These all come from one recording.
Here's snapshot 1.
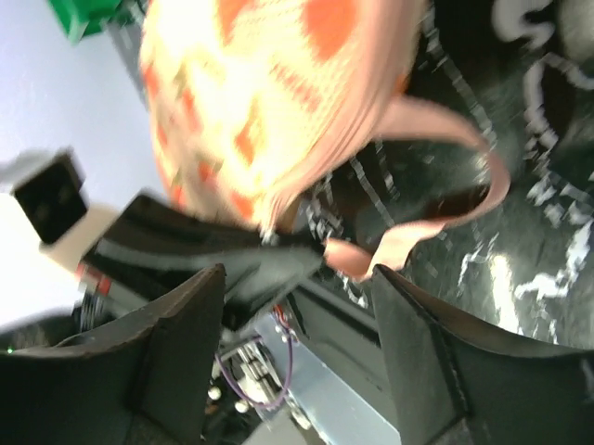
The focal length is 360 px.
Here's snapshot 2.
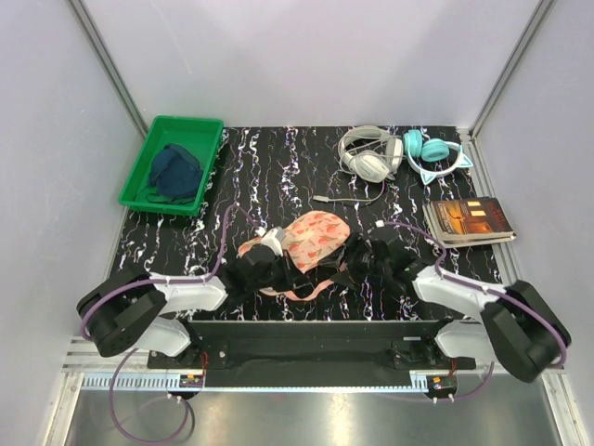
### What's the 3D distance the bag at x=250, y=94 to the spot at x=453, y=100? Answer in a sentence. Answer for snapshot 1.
A straight line from the bag at x=250, y=94 to the spot at x=453, y=100 would be 3.0 inches long.

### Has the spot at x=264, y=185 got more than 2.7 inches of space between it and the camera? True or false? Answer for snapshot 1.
true

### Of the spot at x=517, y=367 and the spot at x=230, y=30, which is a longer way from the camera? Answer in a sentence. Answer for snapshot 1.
Of the spot at x=517, y=367 and the spot at x=230, y=30, the more distant from the viewpoint is the spot at x=230, y=30.

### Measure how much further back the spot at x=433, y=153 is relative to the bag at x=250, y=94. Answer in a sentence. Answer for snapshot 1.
Relative to the bag at x=250, y=94, the spot at x=433, y=153 is further back by 0.8 inches.

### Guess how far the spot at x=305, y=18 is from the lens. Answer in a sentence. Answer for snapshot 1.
The distance from the camera to the spot at x=305, y=18 is 3.9 inches.

